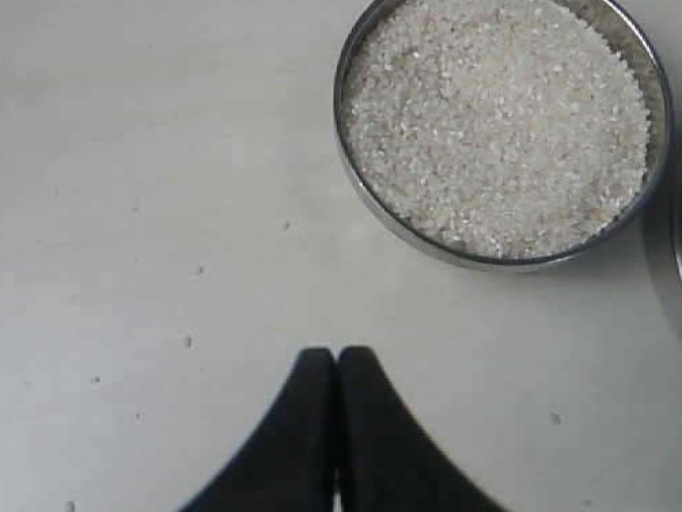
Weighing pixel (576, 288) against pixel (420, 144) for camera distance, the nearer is pixel (420, 144).
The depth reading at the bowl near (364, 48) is 28.9 cm.
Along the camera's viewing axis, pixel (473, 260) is 25.4 cm out.
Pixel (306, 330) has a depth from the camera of 31.3 cm.
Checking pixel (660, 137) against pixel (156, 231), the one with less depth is pixel (660, 137).
